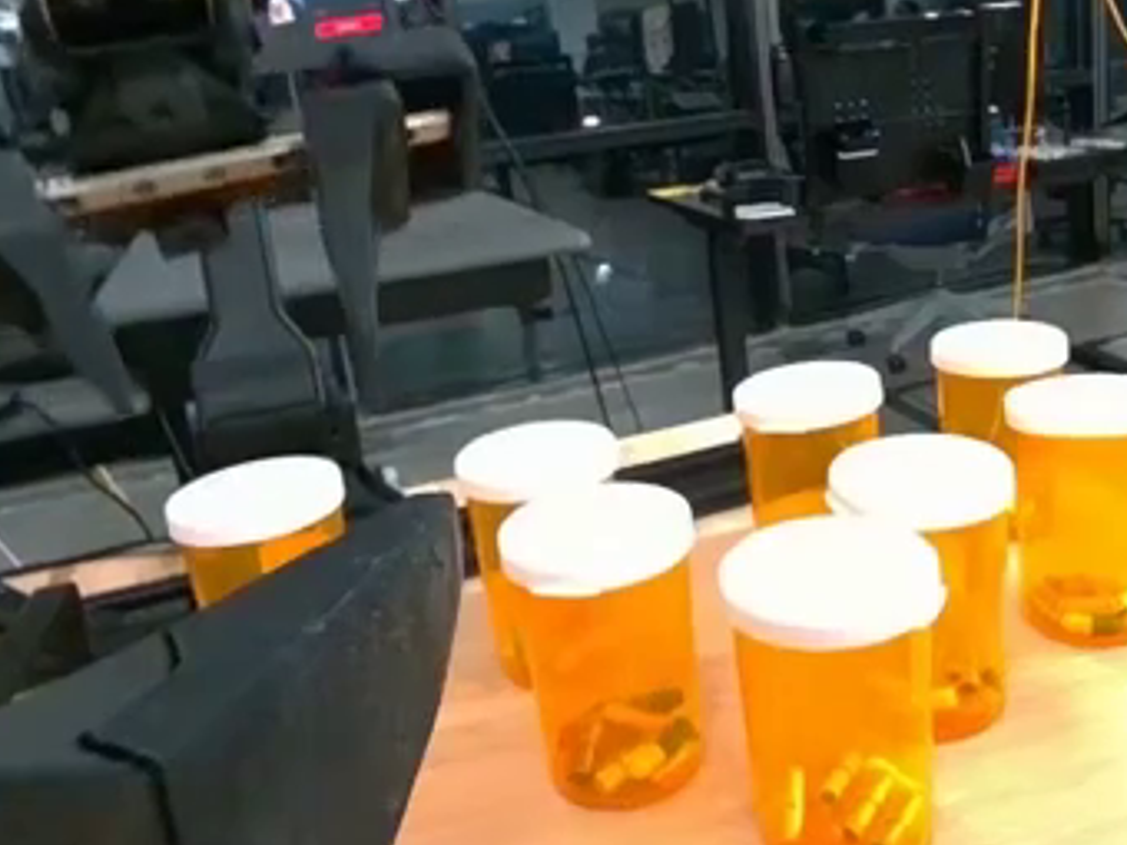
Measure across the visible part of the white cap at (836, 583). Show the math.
Real size ≈ 4.4 cm
Edges: (720, 583), (939, 583)
Size in pixels = 939 − 720 = 219 px
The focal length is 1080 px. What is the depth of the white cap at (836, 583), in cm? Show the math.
Depth = focal length × real size / size in pixels = 1080 × 4.4 / 219 = 21.7 cm
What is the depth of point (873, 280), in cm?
388.1
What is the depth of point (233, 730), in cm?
6.6
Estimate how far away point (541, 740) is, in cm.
26.2
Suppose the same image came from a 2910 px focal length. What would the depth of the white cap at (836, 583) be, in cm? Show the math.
Depth = focal length × real size / size in pixels = 2910 × 4.4 / 219 = 58.5 cm
